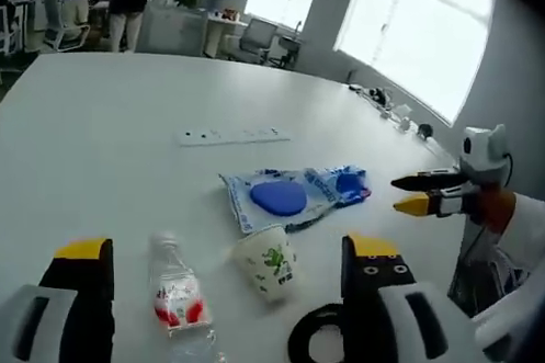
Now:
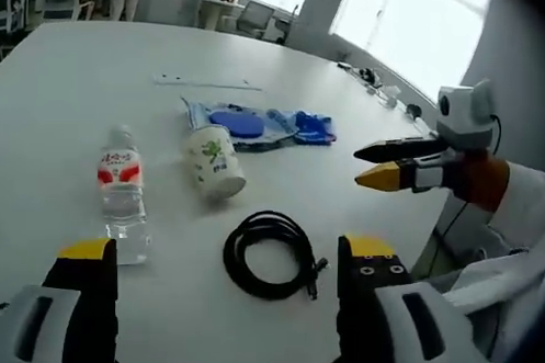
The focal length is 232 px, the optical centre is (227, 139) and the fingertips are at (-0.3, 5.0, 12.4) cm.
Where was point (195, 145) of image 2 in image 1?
[254, 253]
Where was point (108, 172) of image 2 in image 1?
[171, 313]
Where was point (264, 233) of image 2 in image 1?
[323, 321]
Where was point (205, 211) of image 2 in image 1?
[266, 311]
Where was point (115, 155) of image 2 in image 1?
[172, 288]
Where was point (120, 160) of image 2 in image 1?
[180, 295]
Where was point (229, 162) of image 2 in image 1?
[293, 270]
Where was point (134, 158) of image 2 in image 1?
[194, 288]
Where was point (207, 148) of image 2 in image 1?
[269, 258]
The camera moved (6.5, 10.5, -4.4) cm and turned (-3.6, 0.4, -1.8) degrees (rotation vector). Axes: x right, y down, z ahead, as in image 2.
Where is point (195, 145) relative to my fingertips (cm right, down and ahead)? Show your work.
In image 1: (254, 253)
Lens distortion: too large to triangulate
Depth: about 28.5 cm
Right of the camera = (x - centre x) * depth / focal length = (195 - 227) * 28.5 / 232 = -3.9 cm
Down from the camera = (y - centre y) * depth / focal length = (145 - 139) * 28.5 / 232 = 0.7 cm
From the fingertips = (right, down, depth) - fingertips = (-3.9, 0.7, 28.5) - (-0.3, 5.0, 12.4) = (-3.6, -4.3, 16.1) cm
Between the fingers? no
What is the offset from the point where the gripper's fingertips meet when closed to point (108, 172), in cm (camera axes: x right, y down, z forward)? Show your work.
In image 1: (171, 313)
Lens distortion: too large to triangulate
Depth: about 20.7 cm
Right of the camera: about -11.9 cm
Down from the camera: about 3.3 cm
From the fingertips = (right, down, depth) - fingertips = (-11.9, 3.3, 20.7) - (-0.3, 5.0, 12.4) = (-11.6, -1.7, 8.3) cm
Between the fingers? no
